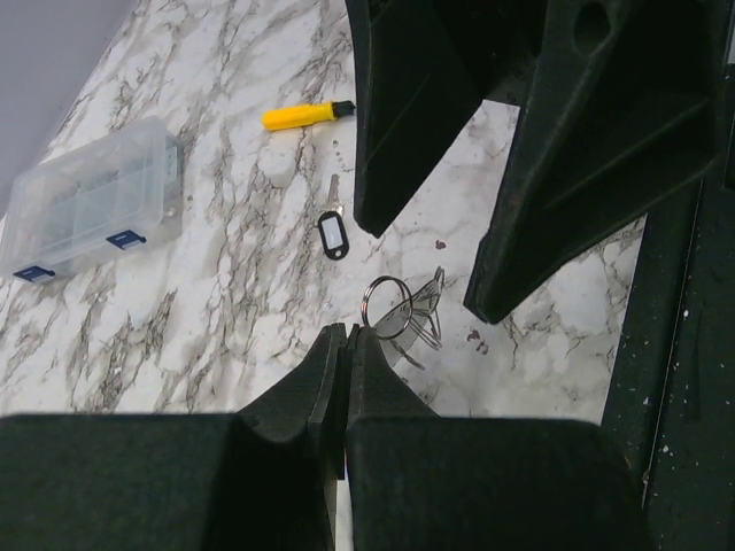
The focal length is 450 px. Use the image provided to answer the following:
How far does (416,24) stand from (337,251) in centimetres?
24.4

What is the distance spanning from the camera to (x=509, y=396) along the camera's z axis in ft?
1.005

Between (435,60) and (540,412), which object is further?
(540,412)

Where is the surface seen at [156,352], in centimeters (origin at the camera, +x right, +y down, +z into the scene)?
(-19.8, 6.6, 41.3)

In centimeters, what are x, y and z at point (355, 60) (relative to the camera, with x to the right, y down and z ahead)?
(-0.6, -8.3, 16.8)

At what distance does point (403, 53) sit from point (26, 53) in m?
0.638

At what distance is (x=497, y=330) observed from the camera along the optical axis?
0.325 meters

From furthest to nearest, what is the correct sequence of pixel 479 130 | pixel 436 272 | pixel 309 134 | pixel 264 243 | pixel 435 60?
pixel 309 134
pixel 264 243
pixel 479 130
pixel 436 272
pixel 435 60

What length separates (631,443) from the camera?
277 mm

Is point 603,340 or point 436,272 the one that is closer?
point 603,340

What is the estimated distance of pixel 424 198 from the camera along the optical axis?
1.257ft

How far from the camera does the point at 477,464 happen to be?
32 mm

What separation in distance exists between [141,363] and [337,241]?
215 millimetres

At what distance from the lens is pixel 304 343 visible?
0.369m

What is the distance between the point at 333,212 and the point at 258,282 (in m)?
0.092

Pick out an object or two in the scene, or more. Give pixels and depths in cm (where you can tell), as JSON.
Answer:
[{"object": "thin wire keyring", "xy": [387, 308]}, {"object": "black tag", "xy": [331, 235], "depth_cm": 39.5}, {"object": "yellow-handled screwdriver", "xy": [304, 115], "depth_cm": 44.3}]

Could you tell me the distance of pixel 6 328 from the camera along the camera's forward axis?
490 millimetres

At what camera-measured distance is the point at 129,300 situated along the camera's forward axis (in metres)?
0.447
